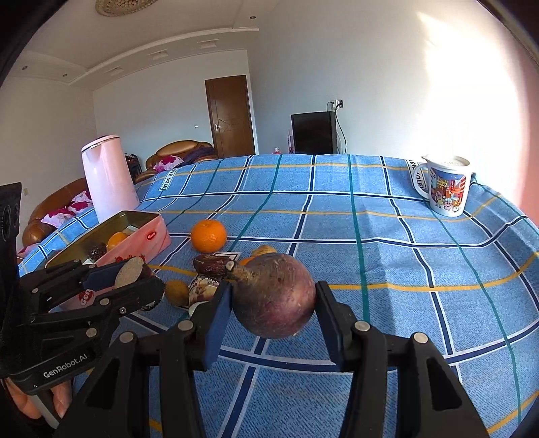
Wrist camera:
Can you estimate how wide the dark brown fruit near (274, 294) actually is? [inches]
The width of the dark brown fruit near (274, 294) is 1.7 in.
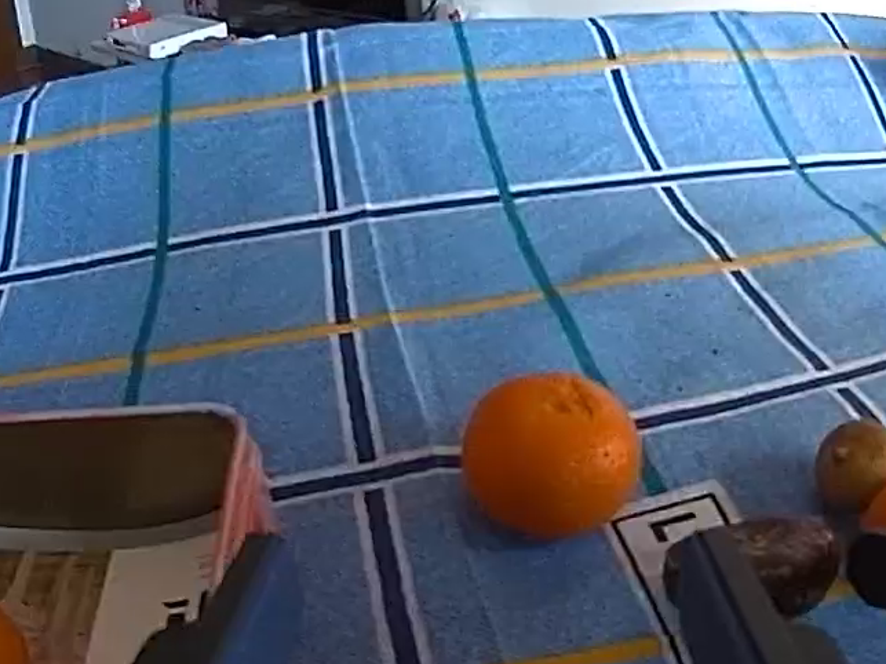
Can you estimate how wide the small orange fruit near (551, 449) actually is? [inches]
The width of the small orange fruit near (551, 449) is 1.8 in.
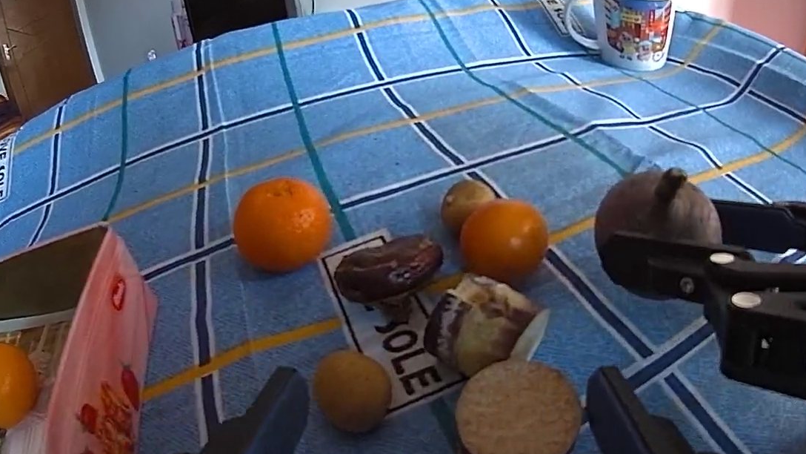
Can you estimate how wide the small brown fruit near (350, 385) actually is? [inches]
The width of the small brown fruit near (350, 385) is 1.0 in.
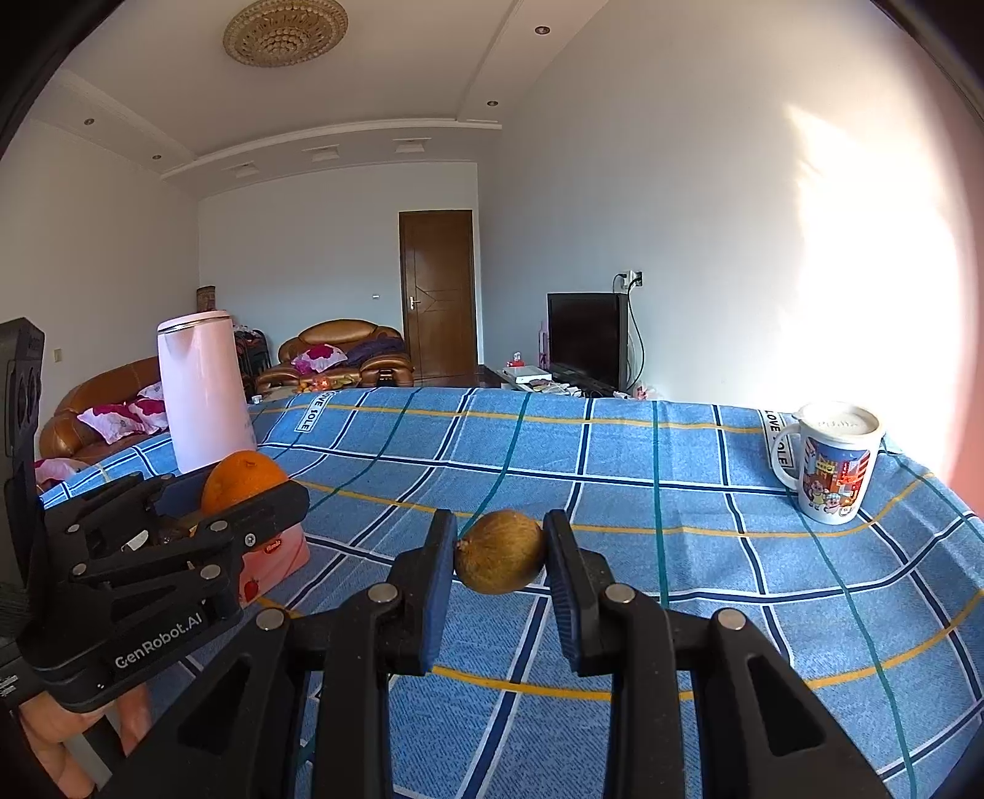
Can you estimate how wide the brown kiwi actually is? [inches]
The width of the brown kiwi is 1.1 in.
